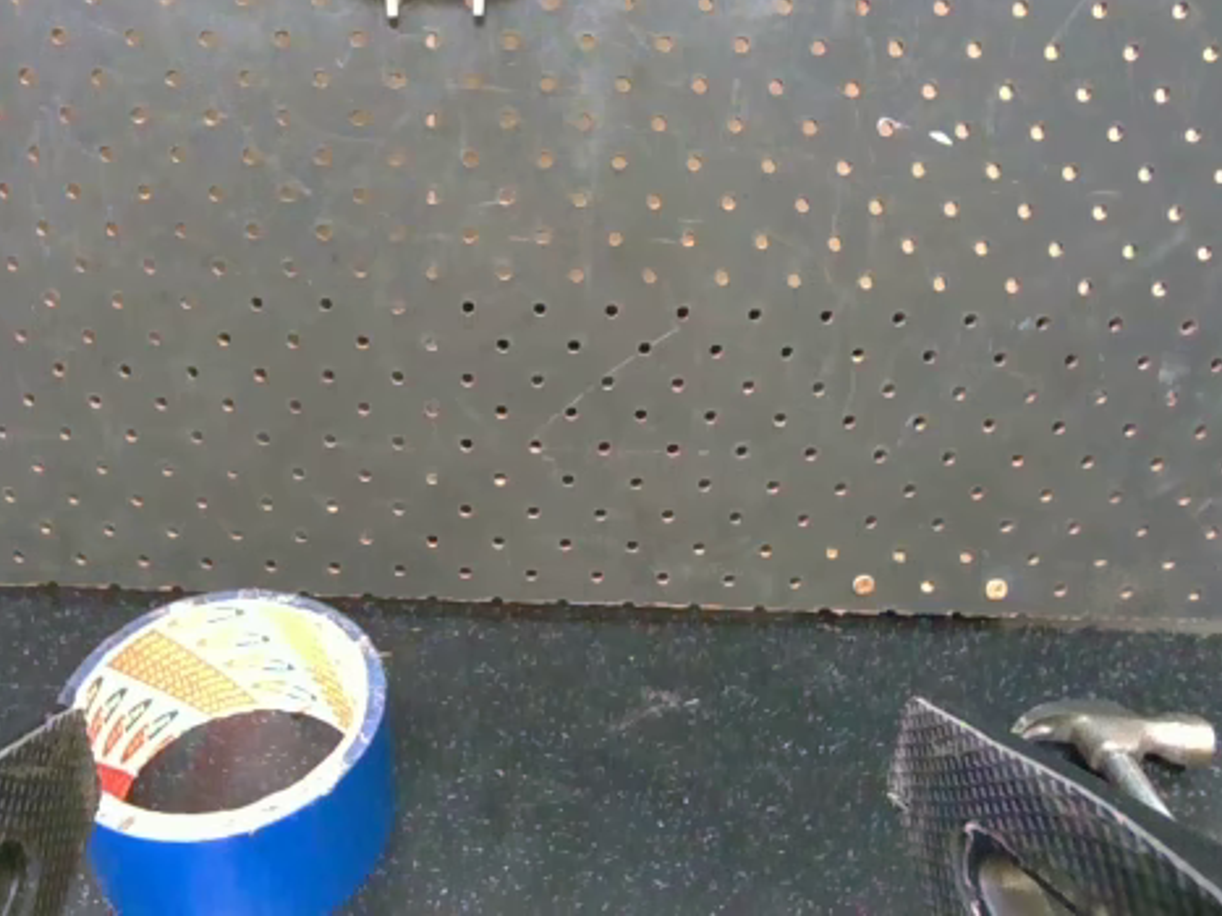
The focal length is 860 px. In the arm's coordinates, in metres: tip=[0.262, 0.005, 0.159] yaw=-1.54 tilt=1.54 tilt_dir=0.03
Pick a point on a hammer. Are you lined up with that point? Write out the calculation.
Hammer: at (1102, 728)
Where the gripper would land if lowered straight down: below the image
Gap right in the image ≈ 0.187 m
Gap up in the image ≈ 0.116 m
Image right, in the arm's axes = (cos(yaw), sin(yaw)) = (cos(-1.54), sin(-1.54)) = (0.031, -1.000)
Image up, in the arm's axes = (-sin(yaw), cos(yaw)) = (1.000, 0.031)
Move = gap right · image right + gap up · image up = 0.187 · (0.031, -1.000) + 0.116 · (1.000, 0.031) = (0.122, -0.183) m
Target = tip + move = (0.262, 0.005) + (0.122, -0.183) = (0.384, -0.178) m
Distance to move = √(0.122² + (-0.183)²) = 0.220 m
Lined up (within 0.02 m)? 0.220 ≥ 0.02, so no
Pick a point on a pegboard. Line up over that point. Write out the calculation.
Pegboard: at (741, 291)
Where the gripper would land if lowered straight down: below the image
Gap right in the image ≈ 0.082 m
Gap up in the image ≈ 0.218 m
Image right, in the arm's axes = (cos(yaw), sin(yaw)) = (cos(-1.54), sin(-1.54)) = (0.031, -1.000)
Image up, in the arm's axes = (-sin(yaw), cos(yaw)) = (1.000, 0.031)
Move = gap right · image right + gap up · image up = 0.082 · (0.031, -1.000) + 0.218 · (1.000, 0.031) = (0.221, -0.075) m
Target = tip + move = (0.262, 0.005) + (0.221, -0.075) = (0.483, -0.070) m
Distance to move = √(0.221² + (-0.075)²) = 0.233 m
Already lined up (within 0.02 m)? 0.233 ≥ 0.02, so no
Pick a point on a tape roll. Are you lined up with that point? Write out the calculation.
Tape roll: at (252, 652)
Where the gripper would land if lowered straight down: below the image
Gap right in the image ≈ -0.079 m
Gap up in the image ≈ 0.132 m
Image right, in the arm's axes = (cos(yaw), sin(yaw)) = (cos(-1.54), sin(-1.54)) = (0.031, -1.000)
Image up, in the arm's axes = (-sin(yaw), cos(yaw)) = (1.000, 0.031)
Move = gap right · image right + gap up · image up = -0.079 · (0.031, -1.000) + 0.132 · (1.000, 0.031) = (0.130, 0.083) m
Target = tip + move = (0.262, 0.005) + (0.130, 0.083) = (0.392, 0.088) m
Distance to move = √(0.130² + 0.083²) = 0.154 m
Lined up (within 0.02 m)? 0.154 ≥ 0.02, so no
